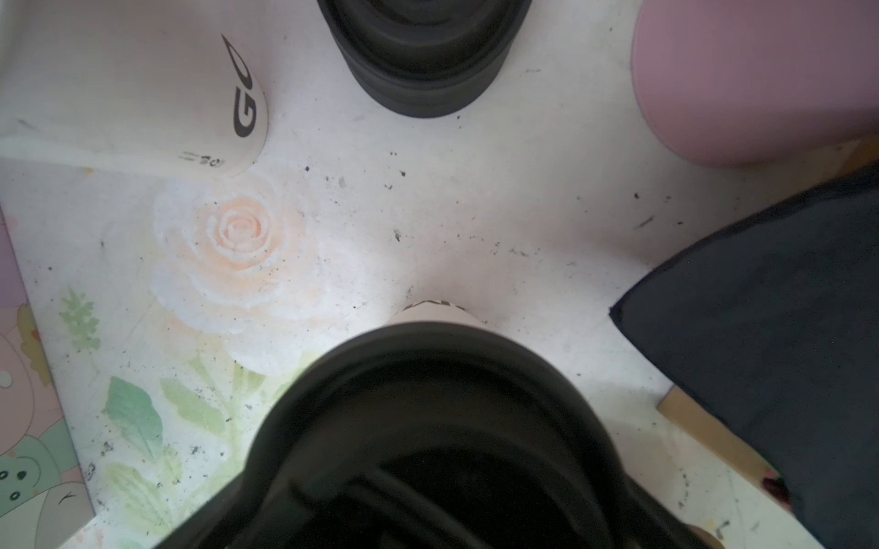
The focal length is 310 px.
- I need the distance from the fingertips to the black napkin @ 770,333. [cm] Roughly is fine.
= 14
